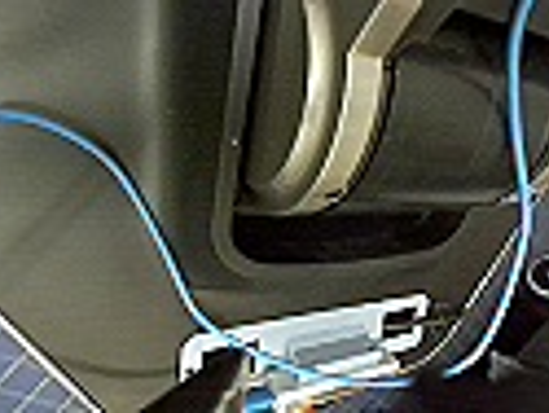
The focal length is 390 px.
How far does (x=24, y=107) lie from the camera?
18.0cm

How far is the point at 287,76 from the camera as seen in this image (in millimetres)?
167

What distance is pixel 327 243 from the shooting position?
0.277 m

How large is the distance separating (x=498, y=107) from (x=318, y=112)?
0.300 feet

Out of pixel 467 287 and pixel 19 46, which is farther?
pixel 467 287

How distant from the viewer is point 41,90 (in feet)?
0.595

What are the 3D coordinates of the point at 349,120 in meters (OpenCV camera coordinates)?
(0.028, -0.032, 0.148)

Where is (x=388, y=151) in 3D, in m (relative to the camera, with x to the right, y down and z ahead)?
(0.048, -0.023, 0.162)

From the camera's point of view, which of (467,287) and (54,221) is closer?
(54,221)

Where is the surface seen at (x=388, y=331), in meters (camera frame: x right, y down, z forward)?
(0.099, 0.108, 0.332)

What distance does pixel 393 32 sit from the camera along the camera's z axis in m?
0.136

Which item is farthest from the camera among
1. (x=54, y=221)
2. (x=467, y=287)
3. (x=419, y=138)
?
(x=467, y=287)

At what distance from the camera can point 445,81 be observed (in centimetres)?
16.2

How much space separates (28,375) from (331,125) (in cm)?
62.1

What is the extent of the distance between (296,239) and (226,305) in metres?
0.064

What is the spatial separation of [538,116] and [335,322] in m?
0.194

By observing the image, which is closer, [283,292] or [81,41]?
[81,41]

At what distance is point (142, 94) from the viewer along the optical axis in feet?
0.650

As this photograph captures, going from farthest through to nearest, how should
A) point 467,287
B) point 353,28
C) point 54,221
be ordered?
point 467,287
point 54,221
point 353,28

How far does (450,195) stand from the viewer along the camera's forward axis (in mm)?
204

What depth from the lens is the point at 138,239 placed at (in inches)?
8.62

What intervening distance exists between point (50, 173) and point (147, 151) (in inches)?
1.77

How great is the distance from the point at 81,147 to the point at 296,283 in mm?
158
